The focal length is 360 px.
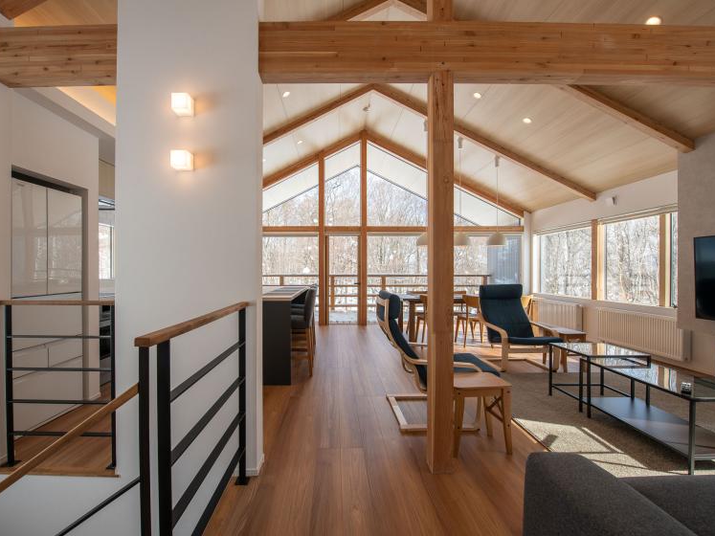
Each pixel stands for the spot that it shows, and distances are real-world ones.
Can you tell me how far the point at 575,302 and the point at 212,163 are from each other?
20.8ft

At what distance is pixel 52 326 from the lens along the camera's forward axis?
3175mm

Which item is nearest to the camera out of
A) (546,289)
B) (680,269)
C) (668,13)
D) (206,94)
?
(206,94)

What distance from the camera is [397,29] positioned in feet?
7.45

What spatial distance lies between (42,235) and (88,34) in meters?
1.76

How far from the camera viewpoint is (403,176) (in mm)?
7642

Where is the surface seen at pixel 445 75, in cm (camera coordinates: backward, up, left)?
(-226, 120, -55)

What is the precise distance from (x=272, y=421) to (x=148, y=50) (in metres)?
2.72

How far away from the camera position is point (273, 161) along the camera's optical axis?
689 cm

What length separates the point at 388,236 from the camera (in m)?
7.67

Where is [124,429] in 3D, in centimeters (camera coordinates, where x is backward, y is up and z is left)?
(-229, -102, 147)

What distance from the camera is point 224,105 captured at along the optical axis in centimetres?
226

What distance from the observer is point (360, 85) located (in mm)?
5926

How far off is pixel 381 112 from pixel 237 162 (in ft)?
16.5

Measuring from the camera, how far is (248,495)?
195cm

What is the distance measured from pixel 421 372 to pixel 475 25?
234 centimetres

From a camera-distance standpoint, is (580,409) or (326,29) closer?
(326,29)

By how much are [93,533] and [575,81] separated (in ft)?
14.3

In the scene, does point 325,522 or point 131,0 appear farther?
point 131,0

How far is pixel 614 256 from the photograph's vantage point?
5.72m

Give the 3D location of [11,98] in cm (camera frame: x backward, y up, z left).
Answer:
(-262, 123, 251)

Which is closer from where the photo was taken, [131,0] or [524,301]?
[131,0]

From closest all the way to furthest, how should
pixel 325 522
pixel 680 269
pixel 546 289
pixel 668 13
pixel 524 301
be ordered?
pixel 325 522, pixel 668 13, pixel 680 269, pixel 524 301, pixel 546 289
